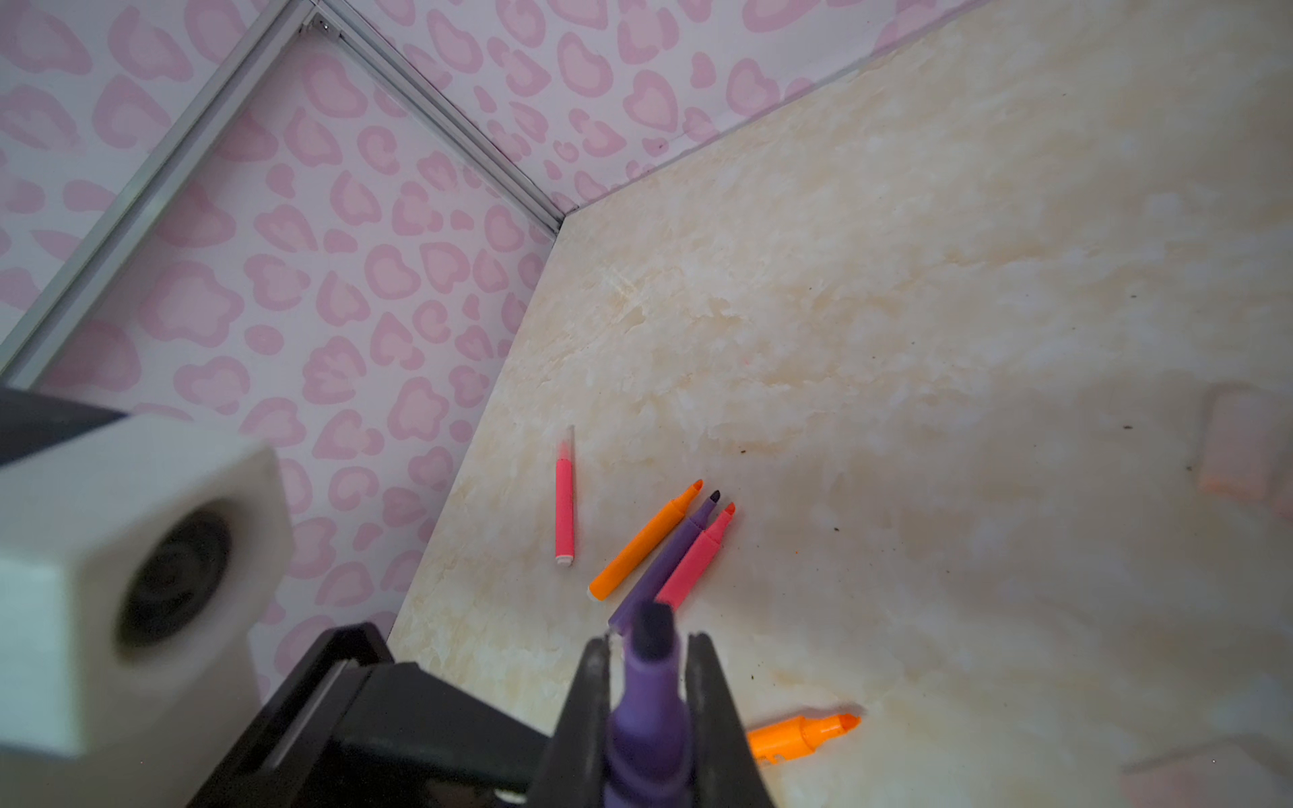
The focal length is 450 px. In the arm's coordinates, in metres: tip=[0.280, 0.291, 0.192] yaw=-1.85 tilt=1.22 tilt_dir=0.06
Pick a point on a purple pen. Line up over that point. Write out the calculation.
Purple pen: pixel (647, 713)
Where the gripper would land: (637, 664)
Error right in the picture: about 0.016 m
Error up in the picture: about -0.009 m
Picture right, in the arm's axes = (cos(yaw), sin(yaw)) = (cos(-1.85), sin(-1.85)) = (-0.276, -0.961)
Picture up, in the arm's axes = (-sin(yaw), cos(yaw)) = (0.961, -0.276)
Move = error right * picture right + error up * picture up = 0.016 * (-0.276, -0.961) + (-0.009) * (0.961, -0.276) = (-0.013, -0.013) m
Goal = tip + move = (0.280, 0.291) + (-0.013, -0.013) = (0.267, 0.278) m
Length of the move = sqrt((-0.013)^2 + (-0.013)^2) = 0.018 m
Lined up to begin with (within 0.02 m)? 0.018 < 0.02, so yes
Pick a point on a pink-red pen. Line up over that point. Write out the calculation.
Pink-red pen: pixel (699, 553)
Where the gripper would land: (637, 664)
Error right in the picture: about -0.098 m, after correcting for the viewing angle (in raw pixels, the point is right of the landing spot)
Error up in the picture: about 0.085 m
Picture right, in the arm's axes = (cos(yaw), sin(yaw)) = (cos(-1.85), sin(-1.85)) = (-0.276, -0.961)
Picture up, in the arm's axes = (-sin(yaw), cos(yaw)) = (0.961, -0.276)
Move = error right * picture right + error up * picture up = -0.098 * (-0.276, -0.961) + 0.085 * (0.961, -0.276) = (0.109, 0.071) m
Goal = tip + move = (0.280, 0.291) + (0.109, 0.071) = (0.389, 0.362) m
Length of the move = sqrt(0.109^2 + 0.071^2) = 0.130 m
Lined up to begin with (within 0.02 m)? 0.130 >= 0.02, so no
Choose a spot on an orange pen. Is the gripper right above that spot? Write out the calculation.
Orange pen: pixel (647, 539)
Where the gripper would land: (637, 664)
Error right in the picture: about -0.144 m, after correcting for the viewing angle (in raw pixels, the point is right of the landing spot)
Error up in the picture: about 0.106 m
Picture right, in the arm's axes = (cos(yaw), sin(yaw)) = (cos(-1.85), sin(-1.85)) = (-0.276, -0.961)
Picture up, in the arm's axes = (-sin(yaw), cos(yaw)) = (0.961, -0.276)
Move = error right * picture right + error up * picture up = -0.144 * (-0.276, -0.961) + 0.106 * (0.961, -0.276) = (0.142, 0.109) m
Goal = tip + move = (0.280, 0.291) + (0.142, 0.109) = (0.422, 0.400) m
Length of the move = sqrt(0.142^2 + 0.109^2) = 0.179 m
Lined up (within 0.02 m)? 0.179 >= 0.02, so no
